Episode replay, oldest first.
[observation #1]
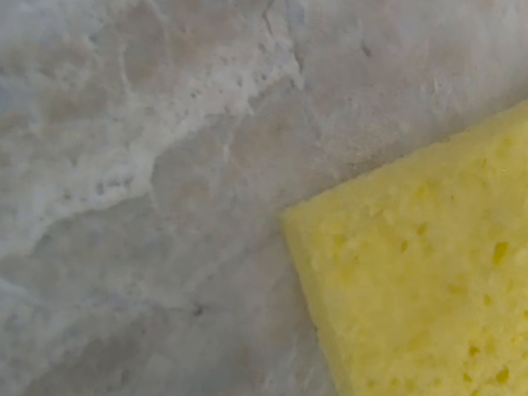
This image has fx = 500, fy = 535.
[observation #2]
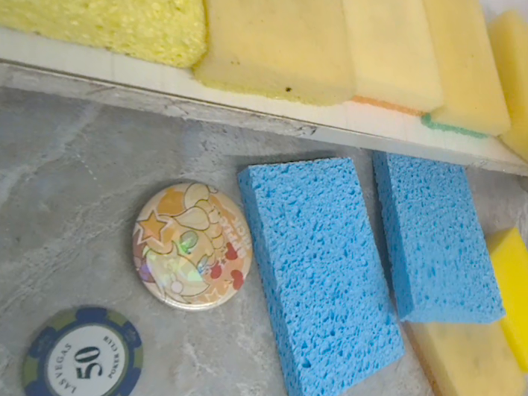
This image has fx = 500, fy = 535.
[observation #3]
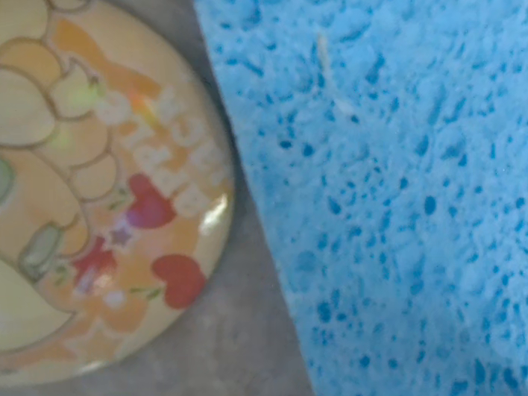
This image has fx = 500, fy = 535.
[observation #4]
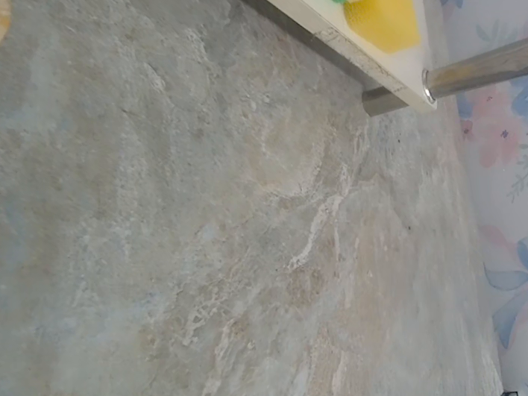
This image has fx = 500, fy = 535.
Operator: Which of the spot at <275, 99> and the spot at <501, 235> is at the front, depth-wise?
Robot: the spot at <275, 99>
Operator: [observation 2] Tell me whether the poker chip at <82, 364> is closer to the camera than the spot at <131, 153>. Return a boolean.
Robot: true
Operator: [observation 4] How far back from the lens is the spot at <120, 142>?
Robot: 265 mm
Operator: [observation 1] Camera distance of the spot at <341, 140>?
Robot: 116 mm
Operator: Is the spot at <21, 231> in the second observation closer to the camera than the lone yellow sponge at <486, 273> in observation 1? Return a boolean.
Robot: false
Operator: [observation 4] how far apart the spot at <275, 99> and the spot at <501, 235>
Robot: 567 mm
